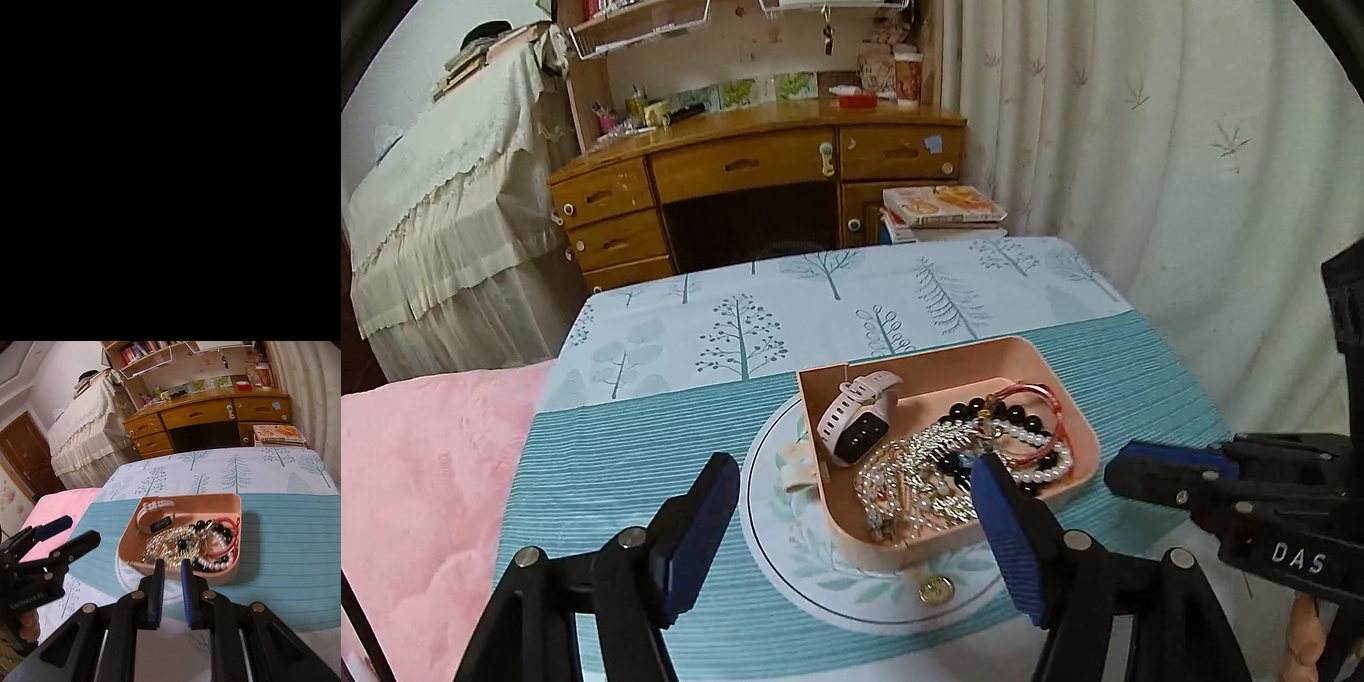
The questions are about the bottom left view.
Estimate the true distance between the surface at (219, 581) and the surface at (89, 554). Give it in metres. Roughly 0.288 metres in a straight line.
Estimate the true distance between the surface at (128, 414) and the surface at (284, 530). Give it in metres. Roughly 1.470 metres in a straight line.
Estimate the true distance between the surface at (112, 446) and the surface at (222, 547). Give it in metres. Roughly 1.296 metres in a straight line.
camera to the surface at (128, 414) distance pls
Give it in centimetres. The camera is 121.9 centimetres from the surface at (128, 414).
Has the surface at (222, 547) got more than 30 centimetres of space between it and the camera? No.
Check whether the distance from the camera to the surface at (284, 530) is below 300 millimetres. Yes.
